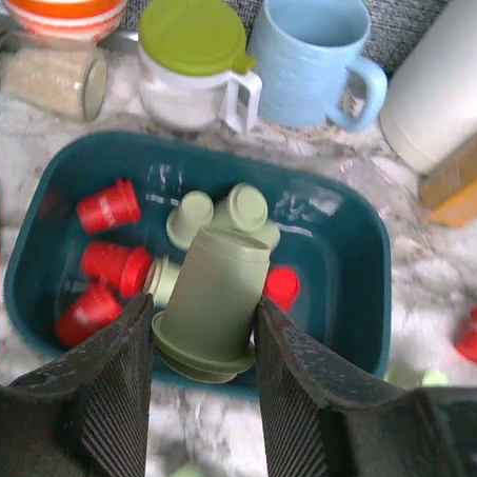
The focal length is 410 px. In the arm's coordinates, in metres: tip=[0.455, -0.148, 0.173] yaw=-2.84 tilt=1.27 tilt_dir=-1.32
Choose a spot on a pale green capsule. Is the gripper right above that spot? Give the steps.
Pale green capsule: at (212, 294)
Where the gripper would land: (194, 303)
Offset right in the picture ≈ 0.004 m
Offset up in the picture ≈ -0.001 m
Picture right, in the arm's axes = (cos(yaw), sin(yaw)) = (cos(-2.84), sin(-2.84)) = (-0.955, -0.297)
Picture up, in the arm's axes = (-sin(yaw), cos(yaw)) = (0.297, -0.955)
Move = offset right × picture right + offset up × picture up = 0.004 × (-0.955, -0.297) + (-0.001) × (0.297, -0.955) = (-0.004, 0.000) m
Goal = tip + move = (0.455, -0.148) + (-0.004, 0.000) = (0.451, -0.148) m
Distance to move = √((-0.004)² + 0.000²) = 0.004 m
Lined up (within 0.02 m)? 0.004 < 0.02, so yes
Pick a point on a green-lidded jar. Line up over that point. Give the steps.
Green-lidded jar: at (192, 54)
Where the gripper would land: (194, 303)
Offset right in the picture ≈ 0.005 m
Offset up in the picture ≈ 0.215 m
Picture right, in the arm's axes = (cos(yaw), sin(yaw)) = (cos(-2.84), sin(-2.84)) = (-0.955, -0.297)
Picture up, in the arm's axes = (-sin(yaw), cos(yaw)) = (0.297, -0.955)
Move = offset right × picture right + offset up × picture up = 0.005 × (-0.955, -0.297) + 0.215 × (0.297, -0.955) = (0.059, -0.207) m
Goal = tip + move = (0.455, -0.148) + (0.059, -0.207) = (0.514, -0.355) m
Distance to move = √(0.059² + (-0.207)²) = 0.215 m
Lined up before moving (within 0.02 m)? 0.215 ≥ 0.02, so no
